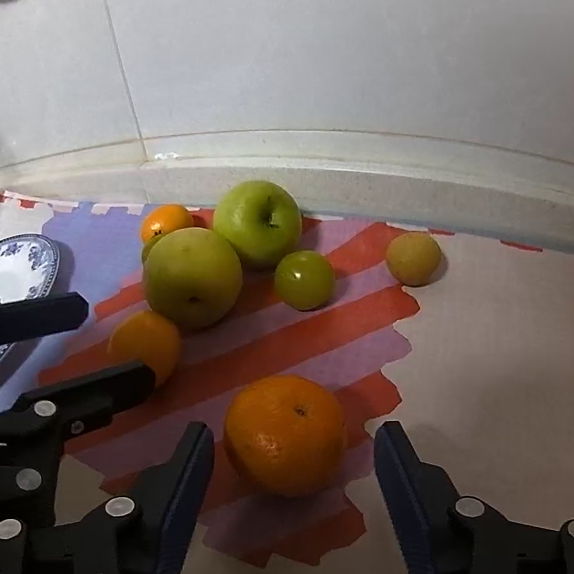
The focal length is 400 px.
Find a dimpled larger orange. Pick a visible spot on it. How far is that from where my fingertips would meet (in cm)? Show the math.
Where the fingertips would meet: at (297, 433), depth ~ 12.9 cm
Dimpled larger orange: at (285, 435), depth ~ 11.7 cm
Forward = object depth - fingertip depth = 11.7 - 12.9 = -1.2 cm
Right of the fingertips ~ -0.4 cm
Down from the fingertips ~ -0.3 cm
Distance = sqrt(forward**2 + right**2 + down**2) = sqrt((-1.2)**2 + (-0.4)**2 + (-0.3)**2) = 1.3 cm
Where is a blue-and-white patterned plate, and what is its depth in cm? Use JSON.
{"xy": [30, 261], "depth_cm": 26.8}
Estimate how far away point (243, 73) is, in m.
0.207
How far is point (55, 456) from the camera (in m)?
0.095
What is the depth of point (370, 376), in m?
0.167
